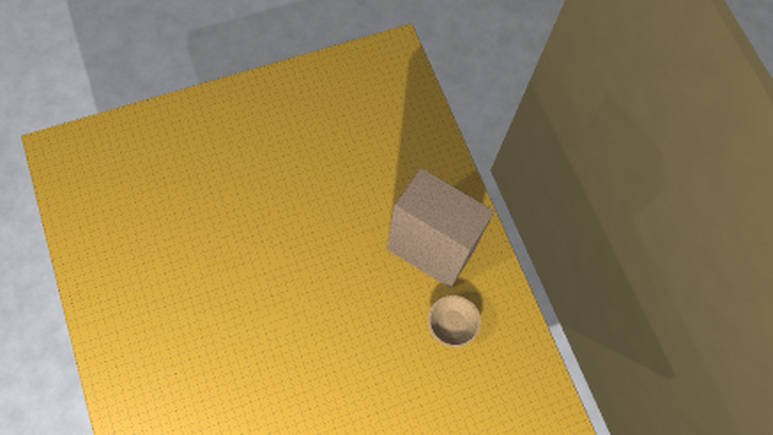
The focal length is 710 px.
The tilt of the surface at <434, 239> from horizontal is 89 deg.
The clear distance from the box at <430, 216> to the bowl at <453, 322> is 1.9 centimeters.
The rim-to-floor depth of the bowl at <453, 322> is 2.2 centimeters.
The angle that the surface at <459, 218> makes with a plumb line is 90 deg.
